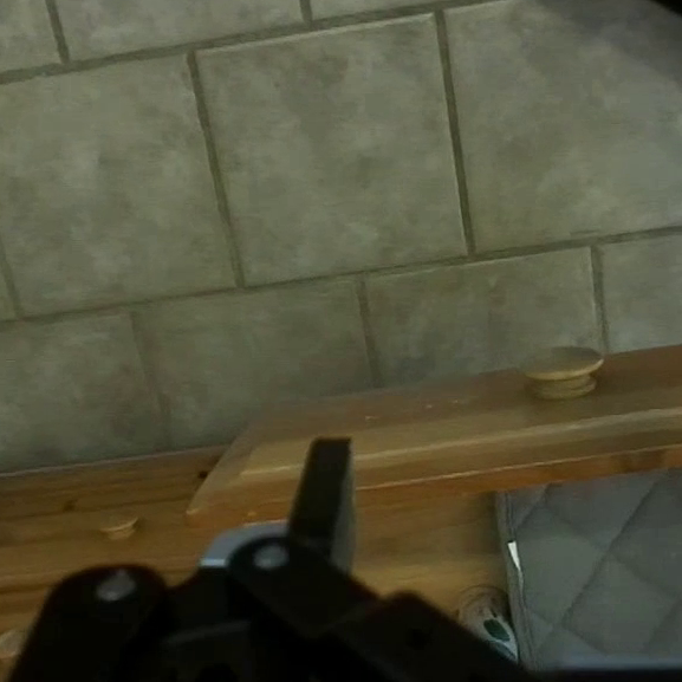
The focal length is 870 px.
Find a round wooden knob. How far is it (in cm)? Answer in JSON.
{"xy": [560, 370], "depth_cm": 43.8}
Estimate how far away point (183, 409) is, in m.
1.17
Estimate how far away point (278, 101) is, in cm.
104.9
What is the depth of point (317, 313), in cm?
111.8
